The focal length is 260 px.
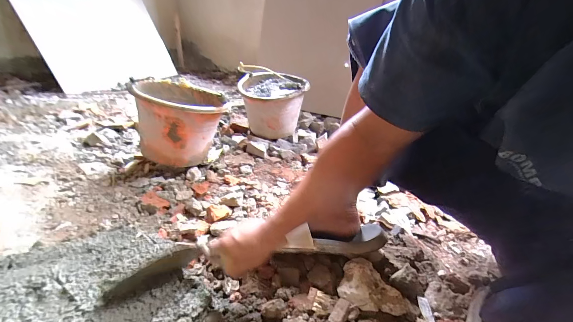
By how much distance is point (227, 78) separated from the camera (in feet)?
5.689

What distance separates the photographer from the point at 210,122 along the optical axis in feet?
2.311

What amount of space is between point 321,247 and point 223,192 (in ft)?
1.077

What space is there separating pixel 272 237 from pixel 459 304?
380 millimetres

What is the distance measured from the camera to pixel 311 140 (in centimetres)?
100.5

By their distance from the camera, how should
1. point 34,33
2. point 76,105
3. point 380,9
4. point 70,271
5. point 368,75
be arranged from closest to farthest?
1. point 368,75
2. point 380,9
3. point 70,271
4. point 76,105
5. point 34,33

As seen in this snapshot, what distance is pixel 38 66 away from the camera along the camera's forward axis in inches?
52.74

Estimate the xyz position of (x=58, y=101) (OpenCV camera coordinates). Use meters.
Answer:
(-1.028, -0.268, 1.152)

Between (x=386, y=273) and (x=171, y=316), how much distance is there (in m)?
0.388

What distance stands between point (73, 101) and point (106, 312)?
3.873 ft

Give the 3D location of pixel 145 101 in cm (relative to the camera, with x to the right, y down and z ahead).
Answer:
(-34.1, -14.3, 61.6)

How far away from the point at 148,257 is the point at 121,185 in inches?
11.88

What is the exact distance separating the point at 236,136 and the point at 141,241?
55.9cm

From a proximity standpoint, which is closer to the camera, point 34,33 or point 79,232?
point 79,232

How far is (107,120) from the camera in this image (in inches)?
40.18

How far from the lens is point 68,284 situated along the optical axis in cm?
41.6

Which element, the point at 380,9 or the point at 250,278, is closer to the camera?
the point at 380,9

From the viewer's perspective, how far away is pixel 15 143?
2.615ft

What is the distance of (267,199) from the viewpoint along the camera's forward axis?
26.11 inches

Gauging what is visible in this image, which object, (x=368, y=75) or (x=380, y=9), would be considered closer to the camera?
(x=368, y=75)

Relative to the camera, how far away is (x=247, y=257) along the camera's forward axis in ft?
1.293

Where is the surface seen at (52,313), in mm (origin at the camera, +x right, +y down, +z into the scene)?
(-353, 231, 385)

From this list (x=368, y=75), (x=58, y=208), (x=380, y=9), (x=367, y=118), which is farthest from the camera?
(x=58, y=208)
